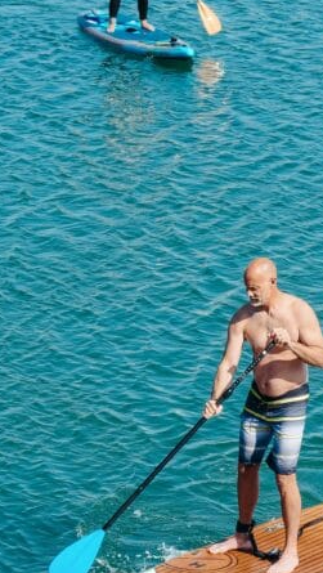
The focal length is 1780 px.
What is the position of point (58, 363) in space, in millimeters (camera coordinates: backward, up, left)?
(-24847, -1076, 1433)

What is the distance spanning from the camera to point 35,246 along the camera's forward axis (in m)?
28.8

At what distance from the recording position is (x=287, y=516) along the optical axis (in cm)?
1923

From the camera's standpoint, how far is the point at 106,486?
2160 cm

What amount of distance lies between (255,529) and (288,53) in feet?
60.3

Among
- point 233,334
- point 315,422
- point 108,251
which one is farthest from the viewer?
point 108,251

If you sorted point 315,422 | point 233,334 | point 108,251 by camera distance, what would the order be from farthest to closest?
point 108,251, point 315,422, point 233,334

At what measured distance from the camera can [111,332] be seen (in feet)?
84.3

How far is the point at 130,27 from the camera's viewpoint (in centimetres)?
3853

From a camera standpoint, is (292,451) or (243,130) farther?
(243,130)

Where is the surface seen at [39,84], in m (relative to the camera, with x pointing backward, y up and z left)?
(-36.01, 4.04, 2.44)

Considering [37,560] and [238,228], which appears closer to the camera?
[37,560]

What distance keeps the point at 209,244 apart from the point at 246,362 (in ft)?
12.5

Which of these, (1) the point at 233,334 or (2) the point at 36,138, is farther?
(2) the point at 36,138

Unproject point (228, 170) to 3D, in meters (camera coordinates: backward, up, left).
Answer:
(-31.63, 2.05, -1.18)

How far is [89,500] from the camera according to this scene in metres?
21.3

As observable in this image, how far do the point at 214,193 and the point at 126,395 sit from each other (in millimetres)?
7644

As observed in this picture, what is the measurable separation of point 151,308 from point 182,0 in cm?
1624

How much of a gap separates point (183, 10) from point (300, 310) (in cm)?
2309

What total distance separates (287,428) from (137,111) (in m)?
17.1

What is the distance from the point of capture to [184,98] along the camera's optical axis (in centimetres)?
3559

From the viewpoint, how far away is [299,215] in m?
29.5

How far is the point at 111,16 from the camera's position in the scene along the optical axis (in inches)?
1519
